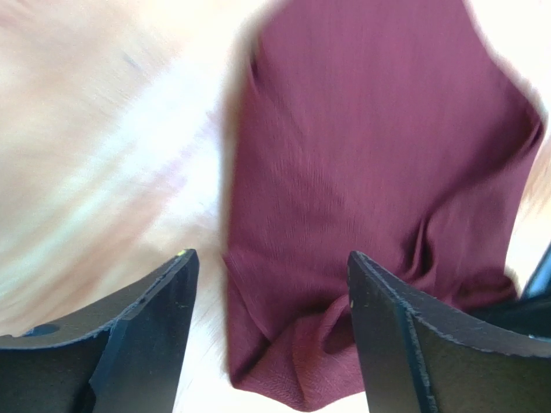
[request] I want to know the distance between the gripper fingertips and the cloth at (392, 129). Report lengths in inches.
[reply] 5.2
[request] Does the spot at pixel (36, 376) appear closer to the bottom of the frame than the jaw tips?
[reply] yes
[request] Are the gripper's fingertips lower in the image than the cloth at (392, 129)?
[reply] yes
